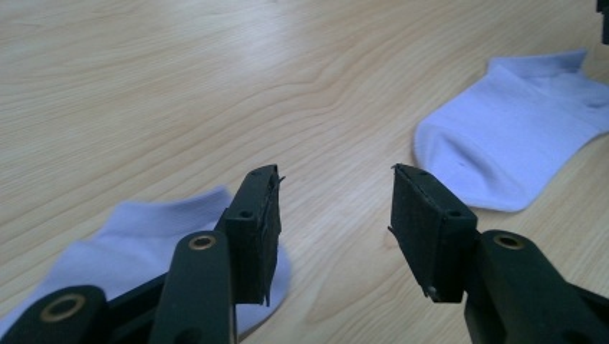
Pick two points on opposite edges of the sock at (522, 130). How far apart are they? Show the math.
Physical span ≈ 8.2 cm
Endpoints: (477, 81), (558, 168)
Apparent span = √((558 − 477)² + (168 − 81)²) = 119 px
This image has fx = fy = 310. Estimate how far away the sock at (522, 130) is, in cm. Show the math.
Depth = focal length × physical span / apparent span = 310 × 8.2 / 119 = 21.4 cm
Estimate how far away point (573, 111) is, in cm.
23.2
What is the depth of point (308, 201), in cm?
17.9
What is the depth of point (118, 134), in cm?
19.1
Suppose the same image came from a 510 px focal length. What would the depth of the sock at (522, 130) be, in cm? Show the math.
Depth = focal length × physical span / apparent span = 510 × 8.2 / 119 = 35.1 cm
